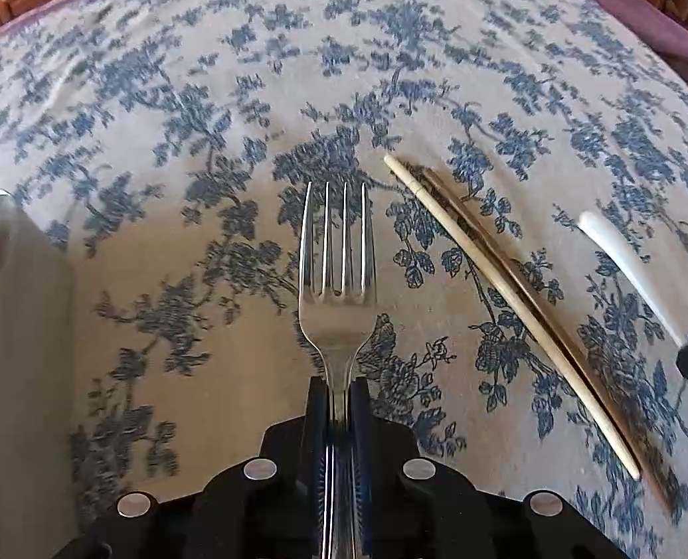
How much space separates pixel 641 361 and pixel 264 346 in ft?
0.569

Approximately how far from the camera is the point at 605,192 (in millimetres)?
203

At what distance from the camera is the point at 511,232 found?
0.608 ft

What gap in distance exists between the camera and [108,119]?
0.229 meters

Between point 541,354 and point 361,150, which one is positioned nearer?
point 541,354

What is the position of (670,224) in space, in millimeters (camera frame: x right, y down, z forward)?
(203, -35, 193)

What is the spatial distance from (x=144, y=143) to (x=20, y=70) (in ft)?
0.935

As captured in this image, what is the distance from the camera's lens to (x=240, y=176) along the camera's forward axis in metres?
0.202

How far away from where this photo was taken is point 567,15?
13.32 inches

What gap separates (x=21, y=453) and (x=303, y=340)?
11.8cm

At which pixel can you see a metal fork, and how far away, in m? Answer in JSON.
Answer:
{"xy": [338, 319], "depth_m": 0.148}

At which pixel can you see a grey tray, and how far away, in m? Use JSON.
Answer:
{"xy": [35, 302], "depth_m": 0.130}

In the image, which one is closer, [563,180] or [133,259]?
[133,259]

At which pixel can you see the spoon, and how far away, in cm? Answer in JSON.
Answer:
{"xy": [616, 249], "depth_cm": 15.4}

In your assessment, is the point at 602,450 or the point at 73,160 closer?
the point at 602,450

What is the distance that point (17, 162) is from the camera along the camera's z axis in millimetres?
217

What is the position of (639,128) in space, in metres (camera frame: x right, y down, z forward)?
(0.228, -0.118, 0.239)

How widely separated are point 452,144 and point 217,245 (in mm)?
137

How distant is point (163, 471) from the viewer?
5.22 inches

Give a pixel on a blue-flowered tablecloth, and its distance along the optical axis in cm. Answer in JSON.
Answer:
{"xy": [274, 56], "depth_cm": 25.9}

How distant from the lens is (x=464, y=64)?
259mm
